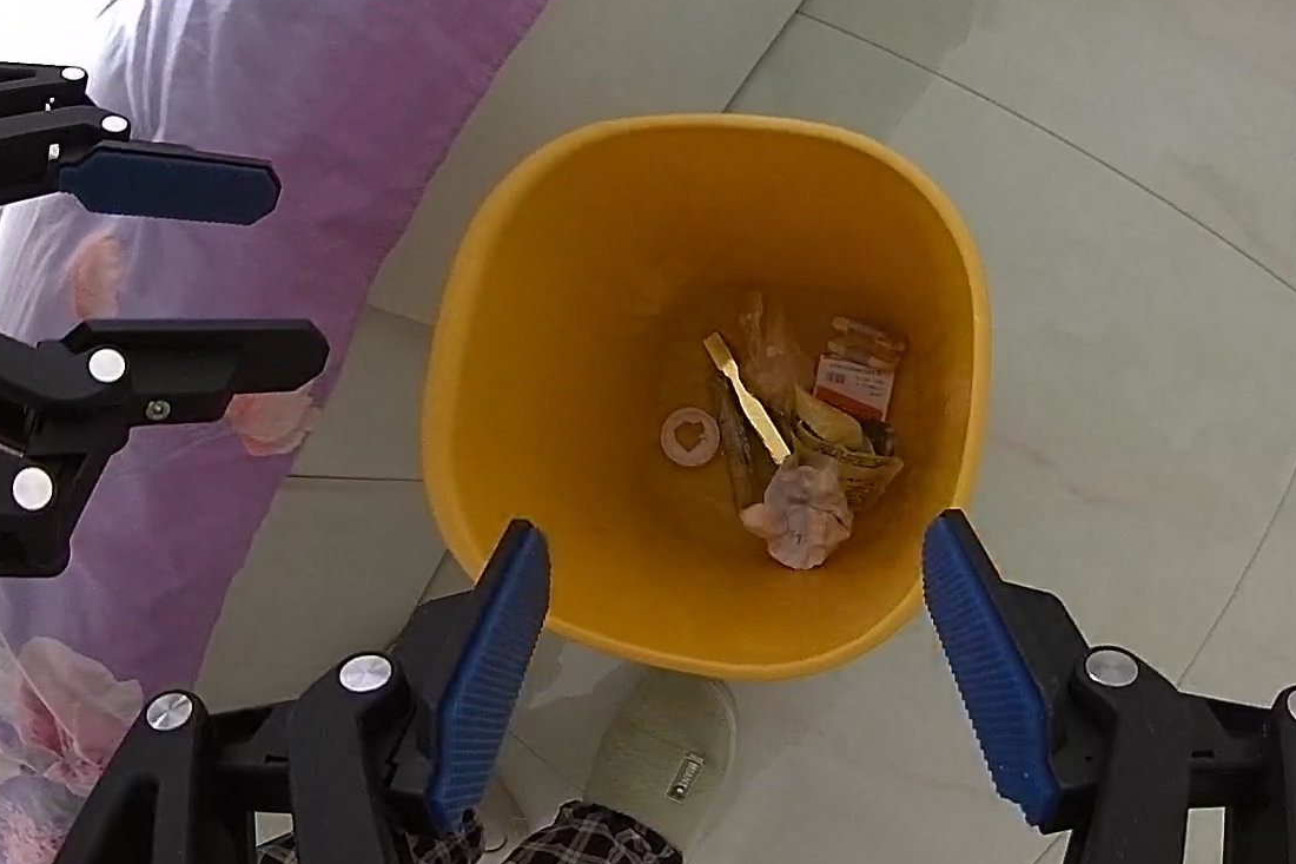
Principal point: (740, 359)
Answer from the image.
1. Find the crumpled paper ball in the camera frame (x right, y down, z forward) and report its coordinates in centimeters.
3.6, 9.4, 42.9
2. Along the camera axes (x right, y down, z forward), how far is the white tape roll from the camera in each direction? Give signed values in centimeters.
-3.3, 6.4, 48.9
